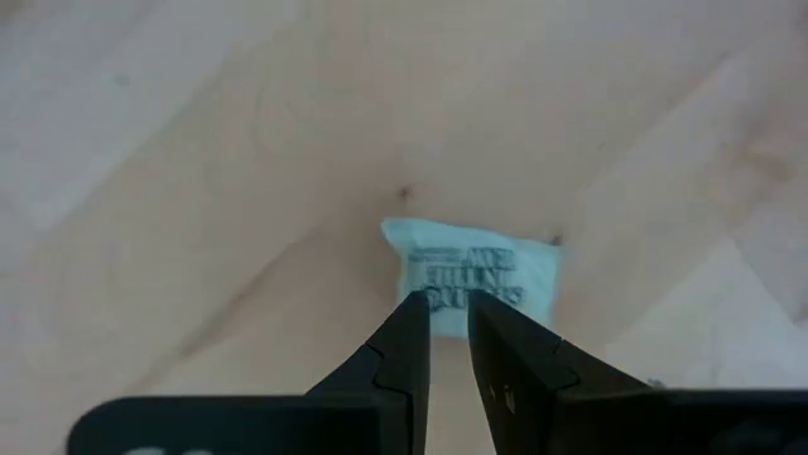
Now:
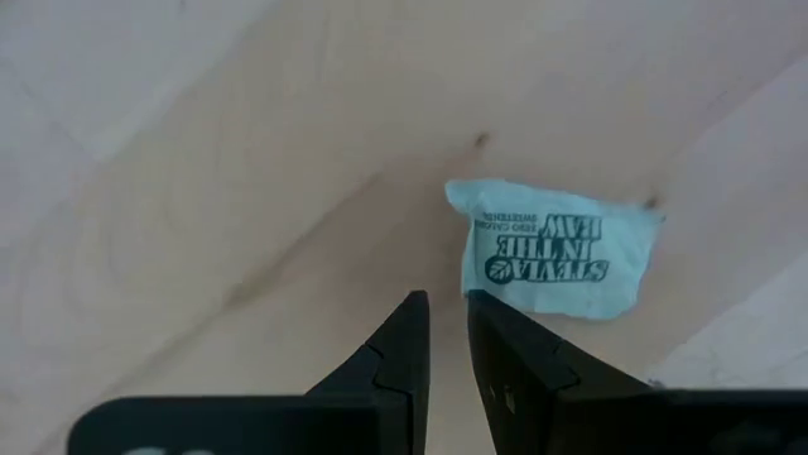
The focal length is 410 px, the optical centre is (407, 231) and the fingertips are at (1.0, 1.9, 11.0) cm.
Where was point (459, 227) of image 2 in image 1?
[393, 262]
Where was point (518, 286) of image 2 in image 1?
[447, 312]
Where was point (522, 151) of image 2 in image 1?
[442, 198]
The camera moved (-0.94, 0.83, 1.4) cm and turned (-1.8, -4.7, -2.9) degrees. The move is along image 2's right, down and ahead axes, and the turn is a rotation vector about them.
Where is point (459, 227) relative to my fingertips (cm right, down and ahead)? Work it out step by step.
Same point in image 1: (393, 262)
Lens distortion: small
Corrected for the turn = (393, 262) rotated by (1.8, 4.7, 2.9) degrees = (425, 249)
Disparity in x = 425 − 459 = -34 px
Pixels from centre = 425 − 407 = 18 px
Depth = (focal length × move right − pixels from centre × move ahead) ÷ disparity = (410 × (-0.94) − 18 × 1.4) ÷ (-34) = (-385.4 − 25.2) ÷ (-34) = -410.6 ÷ (-34) = 12.1 cm
Right of the camera = (x − centre x) × depth ÷ focal length = (459 − 407) × 12.1 ÷ 410 = 1.5 cm
Down from the camera = (y − centre y) × depth ÷ focal length = (227 − 231) × 12.1 ÷ 410 = -0.1 cm
Offset = (right, down, depth) − fingertips = (1.5, -0.1, 12.1) − (1.0, 1.9, 11.0) = (0.5, -2.0, 1.1) cm
Would the fingertips close on that exact spot? no
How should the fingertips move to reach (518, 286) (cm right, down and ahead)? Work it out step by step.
Same point in image 1: (447, 312)
Lens distortion: small
Corrected for the turn = (447, 312) rotated by (1.8, 4.7, 2.9) degrees = (477, 302)
Disparity in x = 477 − 518 = -41 px
Pixels from centre = 477 − 407 = 70 px
Depth = (focal length × move right − pixels from centre × move ahead) ÷ disparity = (410 × (-0.94) − 70 × 1.4) ÷ (-41) = (-385.4 − 98) ÷ (-41) = -483.4 ÷ (-41) = 11.8 cm
Right of the camera = (x − centre x) × depth ÷ focal length = (518 − 407) × 11.8 ÷ 410 = 3.2 cm
Down from the camera = (y − centre y) × depth ÷ focal length = (286 − 231) × 11.8 ÷ 410 = 1.6 cm
Offset = (right, down, depth) − fingertips = (3.2, 1.6, 11.8) − (1.0, 1.9, 11.0) = (2.2, -0.3, 0.8) cm
Would the fingertips close on that exact spot? maybe
